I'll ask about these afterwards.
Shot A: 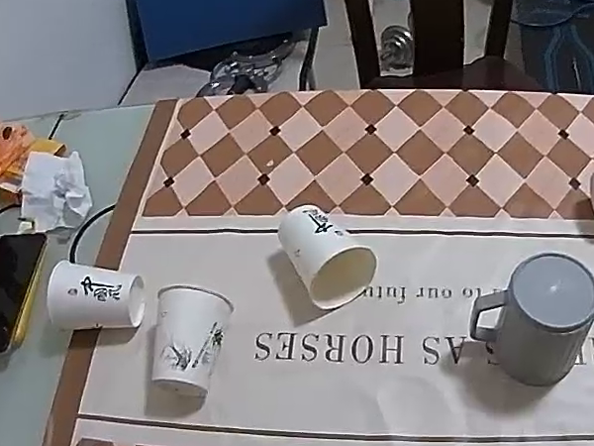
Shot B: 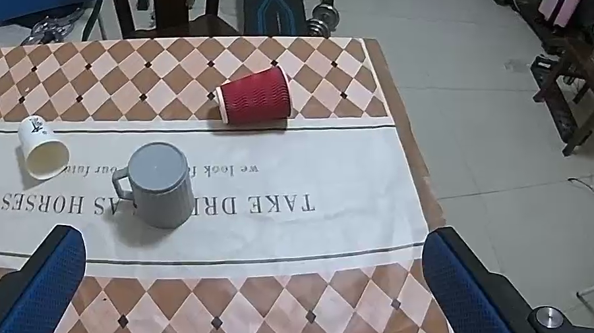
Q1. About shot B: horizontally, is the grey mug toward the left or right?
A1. left

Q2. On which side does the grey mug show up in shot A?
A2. right

